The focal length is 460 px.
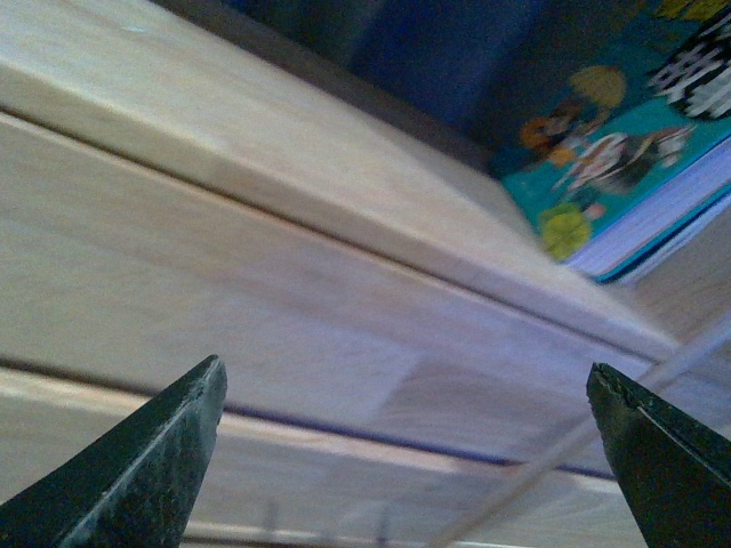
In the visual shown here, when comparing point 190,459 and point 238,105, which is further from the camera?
point 238,105

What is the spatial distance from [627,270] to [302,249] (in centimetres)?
24.1

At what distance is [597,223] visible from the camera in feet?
0.966

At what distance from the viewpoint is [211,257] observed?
0.680 ft

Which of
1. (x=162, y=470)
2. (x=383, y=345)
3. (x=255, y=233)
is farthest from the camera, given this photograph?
(x=383, y=345)

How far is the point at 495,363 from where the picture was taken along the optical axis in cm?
28.5

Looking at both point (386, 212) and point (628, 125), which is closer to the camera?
point (386, 212)

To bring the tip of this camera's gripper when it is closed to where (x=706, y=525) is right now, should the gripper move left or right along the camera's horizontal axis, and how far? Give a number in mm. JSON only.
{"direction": "right", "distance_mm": 44}

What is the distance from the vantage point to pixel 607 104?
333 mm

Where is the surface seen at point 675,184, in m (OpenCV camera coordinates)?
(0.186, -0.058, 0.270)

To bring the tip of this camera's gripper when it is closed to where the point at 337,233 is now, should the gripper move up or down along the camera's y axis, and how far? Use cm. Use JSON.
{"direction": "up", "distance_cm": 4.3}

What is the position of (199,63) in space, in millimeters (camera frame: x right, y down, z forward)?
(-91, -119, 248)

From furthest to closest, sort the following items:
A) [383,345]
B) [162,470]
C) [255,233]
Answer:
[383,345] > [255,233] > [162,470]

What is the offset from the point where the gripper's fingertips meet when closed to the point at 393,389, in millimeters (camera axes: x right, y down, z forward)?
(9, 48, 187)

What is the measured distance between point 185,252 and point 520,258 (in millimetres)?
184

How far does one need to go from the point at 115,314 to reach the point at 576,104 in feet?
1.178

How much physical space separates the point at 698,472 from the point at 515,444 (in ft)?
1.019

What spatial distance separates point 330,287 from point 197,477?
0.145m

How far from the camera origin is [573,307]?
26.4 cm

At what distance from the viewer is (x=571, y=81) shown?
14.90 inches

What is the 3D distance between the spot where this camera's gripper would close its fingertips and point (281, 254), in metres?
0.124

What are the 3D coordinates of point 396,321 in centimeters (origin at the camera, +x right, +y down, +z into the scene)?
(1.7, 2.2, 24.9)

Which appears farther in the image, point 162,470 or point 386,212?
point 386,212

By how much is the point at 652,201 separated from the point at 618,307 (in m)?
0.070

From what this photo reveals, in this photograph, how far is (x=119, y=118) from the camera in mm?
166

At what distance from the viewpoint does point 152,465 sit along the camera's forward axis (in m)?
0.071

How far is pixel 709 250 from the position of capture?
12.12 inches
